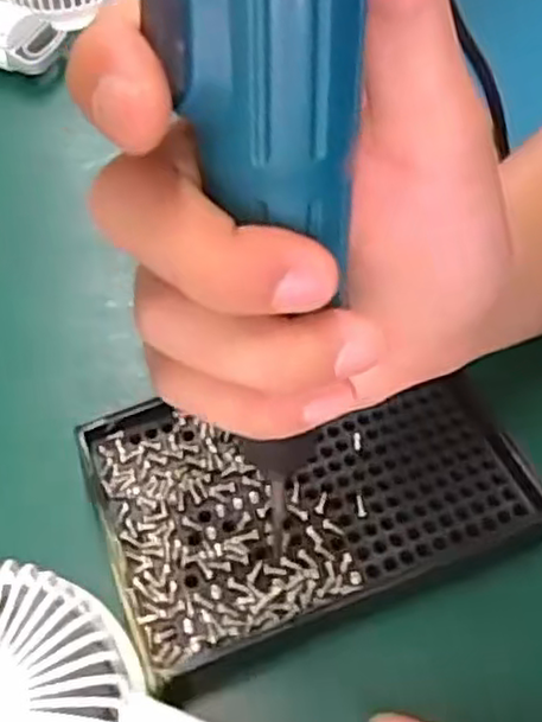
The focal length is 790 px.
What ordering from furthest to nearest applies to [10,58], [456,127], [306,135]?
[10,58], [456,127], [306,135]

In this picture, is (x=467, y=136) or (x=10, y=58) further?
(x=10, y=58)

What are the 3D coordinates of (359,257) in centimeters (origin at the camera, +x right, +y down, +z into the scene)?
(2.0, -2.4, 18.4)

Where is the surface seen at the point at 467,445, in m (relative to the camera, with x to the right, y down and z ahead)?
(0.067, 0.028, 0.292)

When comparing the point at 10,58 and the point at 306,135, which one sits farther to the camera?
the point at 10,58

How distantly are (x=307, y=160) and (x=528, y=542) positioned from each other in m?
0.175

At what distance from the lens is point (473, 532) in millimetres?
273

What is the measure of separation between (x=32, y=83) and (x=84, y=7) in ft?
0.218

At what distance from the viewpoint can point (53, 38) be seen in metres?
0.407

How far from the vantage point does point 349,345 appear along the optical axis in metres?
0.169

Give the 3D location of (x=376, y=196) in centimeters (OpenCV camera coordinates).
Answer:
(2.2, -3.7, 17.5)

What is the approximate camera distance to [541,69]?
171.2 centimetres

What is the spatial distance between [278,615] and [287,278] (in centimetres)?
13.5

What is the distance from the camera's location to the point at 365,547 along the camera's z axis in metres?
0.267

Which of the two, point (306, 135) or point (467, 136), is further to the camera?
point (467, 136)

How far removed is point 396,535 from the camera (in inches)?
10.64

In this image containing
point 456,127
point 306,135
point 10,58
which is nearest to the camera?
point 306,135

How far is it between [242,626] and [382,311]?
11.4 centimetres

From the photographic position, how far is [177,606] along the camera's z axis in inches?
9.86

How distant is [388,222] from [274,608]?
13.3 centimetres

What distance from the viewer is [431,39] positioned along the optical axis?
158 mm

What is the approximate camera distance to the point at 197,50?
0.135 m

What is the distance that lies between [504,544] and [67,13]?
0.362 meters
